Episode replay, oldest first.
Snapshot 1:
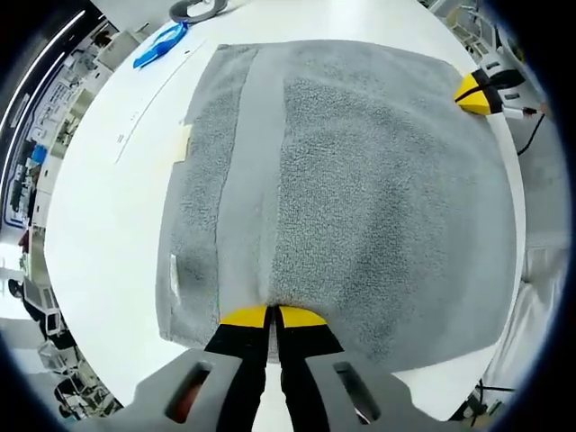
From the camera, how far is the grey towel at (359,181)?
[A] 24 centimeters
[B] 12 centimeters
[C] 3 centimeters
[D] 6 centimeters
B
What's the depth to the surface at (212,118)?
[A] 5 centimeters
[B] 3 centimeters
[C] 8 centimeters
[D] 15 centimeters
D
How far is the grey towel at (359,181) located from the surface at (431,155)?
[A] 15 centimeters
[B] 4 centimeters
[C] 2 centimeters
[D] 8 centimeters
D
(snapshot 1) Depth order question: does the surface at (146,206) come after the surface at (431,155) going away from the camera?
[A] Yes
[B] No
A
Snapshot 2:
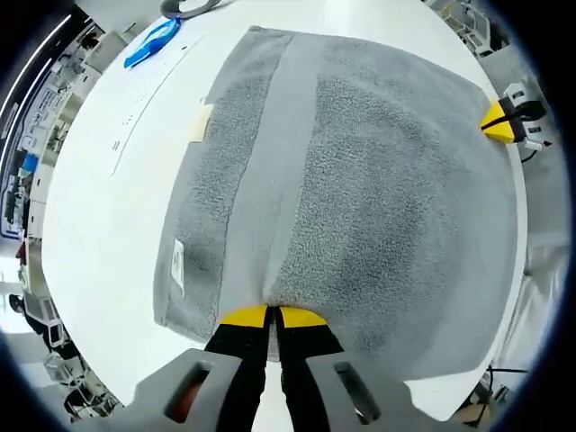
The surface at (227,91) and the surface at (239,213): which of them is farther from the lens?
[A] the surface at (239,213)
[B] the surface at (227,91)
B
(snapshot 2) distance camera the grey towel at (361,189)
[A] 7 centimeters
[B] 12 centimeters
B
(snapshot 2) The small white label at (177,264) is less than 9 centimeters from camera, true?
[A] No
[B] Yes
A
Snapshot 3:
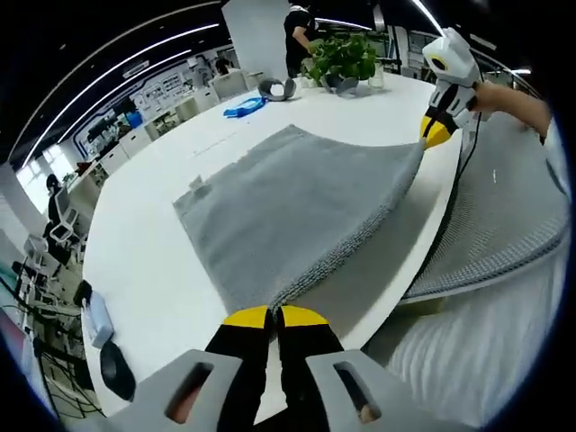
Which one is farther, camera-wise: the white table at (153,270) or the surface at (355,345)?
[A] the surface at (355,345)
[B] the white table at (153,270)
B
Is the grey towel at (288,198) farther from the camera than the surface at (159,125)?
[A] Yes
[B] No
B
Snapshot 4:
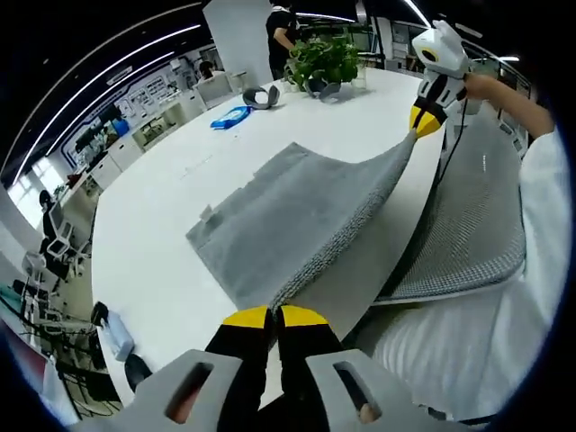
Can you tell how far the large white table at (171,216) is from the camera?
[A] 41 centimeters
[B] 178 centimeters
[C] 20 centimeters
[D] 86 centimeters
A
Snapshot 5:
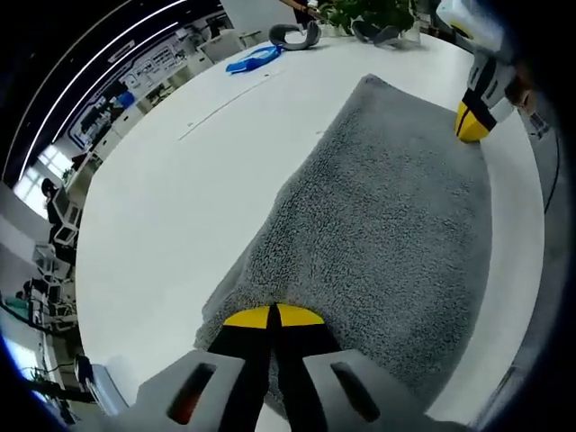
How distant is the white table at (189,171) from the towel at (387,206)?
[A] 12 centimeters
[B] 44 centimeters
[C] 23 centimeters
C
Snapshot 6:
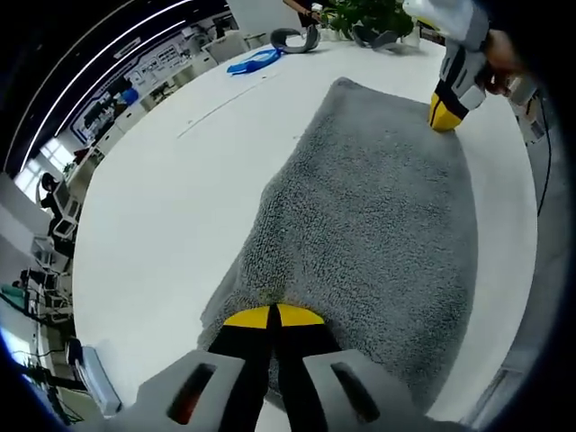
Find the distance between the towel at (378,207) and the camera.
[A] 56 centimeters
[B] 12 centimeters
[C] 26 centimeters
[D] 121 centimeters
B
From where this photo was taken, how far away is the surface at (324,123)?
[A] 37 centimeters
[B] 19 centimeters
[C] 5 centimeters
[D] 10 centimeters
B
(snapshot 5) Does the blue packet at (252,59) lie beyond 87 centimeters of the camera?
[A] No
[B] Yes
A
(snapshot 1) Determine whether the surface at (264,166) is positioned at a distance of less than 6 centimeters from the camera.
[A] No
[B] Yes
A
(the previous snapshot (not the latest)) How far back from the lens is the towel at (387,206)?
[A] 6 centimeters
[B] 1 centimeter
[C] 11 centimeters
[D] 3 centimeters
C
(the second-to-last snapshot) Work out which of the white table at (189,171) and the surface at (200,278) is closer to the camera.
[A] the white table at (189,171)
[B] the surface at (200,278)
B
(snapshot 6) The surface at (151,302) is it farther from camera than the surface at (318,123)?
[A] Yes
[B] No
B
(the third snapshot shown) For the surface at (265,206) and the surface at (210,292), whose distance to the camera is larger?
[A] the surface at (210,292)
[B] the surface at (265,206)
B
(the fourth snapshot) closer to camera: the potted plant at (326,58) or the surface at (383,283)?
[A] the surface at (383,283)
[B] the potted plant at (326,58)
A
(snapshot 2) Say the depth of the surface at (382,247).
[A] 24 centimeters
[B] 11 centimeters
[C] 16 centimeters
B
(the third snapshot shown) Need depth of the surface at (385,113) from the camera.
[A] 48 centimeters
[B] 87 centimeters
A
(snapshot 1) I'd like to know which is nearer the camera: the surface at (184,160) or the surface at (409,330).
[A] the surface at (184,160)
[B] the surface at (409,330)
B
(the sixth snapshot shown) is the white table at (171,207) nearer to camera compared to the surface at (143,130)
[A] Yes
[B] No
A
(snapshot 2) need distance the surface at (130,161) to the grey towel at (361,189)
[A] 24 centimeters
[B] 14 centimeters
A
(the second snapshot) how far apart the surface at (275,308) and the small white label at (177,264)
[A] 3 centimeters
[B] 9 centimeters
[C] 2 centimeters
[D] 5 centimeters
B
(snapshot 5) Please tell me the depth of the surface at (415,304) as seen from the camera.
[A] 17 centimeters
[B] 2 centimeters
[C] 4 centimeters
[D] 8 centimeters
D
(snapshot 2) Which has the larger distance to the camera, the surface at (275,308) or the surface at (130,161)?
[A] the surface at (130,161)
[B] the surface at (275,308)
A
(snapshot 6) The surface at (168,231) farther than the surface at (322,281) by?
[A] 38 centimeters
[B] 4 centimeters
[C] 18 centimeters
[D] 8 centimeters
D
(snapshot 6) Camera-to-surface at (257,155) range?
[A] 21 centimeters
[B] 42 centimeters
A
